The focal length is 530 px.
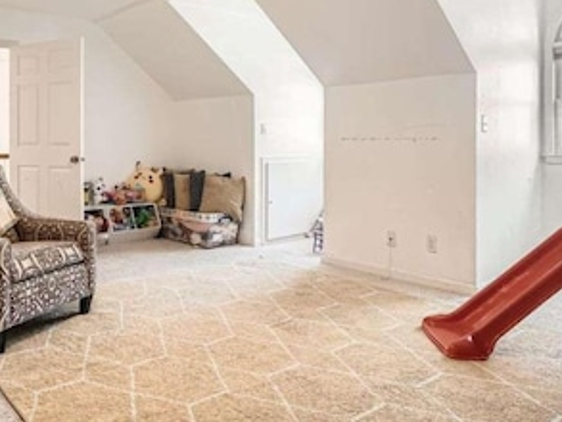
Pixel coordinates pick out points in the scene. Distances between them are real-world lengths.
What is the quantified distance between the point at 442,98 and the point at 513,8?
96cm

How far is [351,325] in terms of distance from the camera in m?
3.26

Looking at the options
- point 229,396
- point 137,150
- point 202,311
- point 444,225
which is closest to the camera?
point 229,396

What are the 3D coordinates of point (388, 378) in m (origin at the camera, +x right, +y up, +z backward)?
(0.45, -0.73, -2.58)

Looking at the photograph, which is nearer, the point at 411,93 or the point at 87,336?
the point at 87,336

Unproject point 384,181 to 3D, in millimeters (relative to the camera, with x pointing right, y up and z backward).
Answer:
(784, 260, -4367)

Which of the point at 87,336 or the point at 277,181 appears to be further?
the point at 277,181

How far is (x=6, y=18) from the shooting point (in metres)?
4.60

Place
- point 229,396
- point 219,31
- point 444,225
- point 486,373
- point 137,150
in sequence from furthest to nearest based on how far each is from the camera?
point 137,150 > point 219,31 > point 444,225 > point 486,373 > point 229,396

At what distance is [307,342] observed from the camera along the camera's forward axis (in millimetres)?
2942

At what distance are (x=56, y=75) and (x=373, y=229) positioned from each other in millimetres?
2843

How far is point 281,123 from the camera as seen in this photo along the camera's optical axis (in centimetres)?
555

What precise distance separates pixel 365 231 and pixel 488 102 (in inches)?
52.6

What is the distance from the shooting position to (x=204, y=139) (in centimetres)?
573

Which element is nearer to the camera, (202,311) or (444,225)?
(202,311)

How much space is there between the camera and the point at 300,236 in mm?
5899

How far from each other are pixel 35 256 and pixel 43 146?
1712 millimetres

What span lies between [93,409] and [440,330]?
1917 mm

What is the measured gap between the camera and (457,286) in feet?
13.2

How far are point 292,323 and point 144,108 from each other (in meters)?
3.57

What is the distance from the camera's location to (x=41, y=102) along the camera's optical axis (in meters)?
4.10

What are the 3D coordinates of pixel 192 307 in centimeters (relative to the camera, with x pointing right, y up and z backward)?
(-58, -60, -340)

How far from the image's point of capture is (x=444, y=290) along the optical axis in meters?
4.07
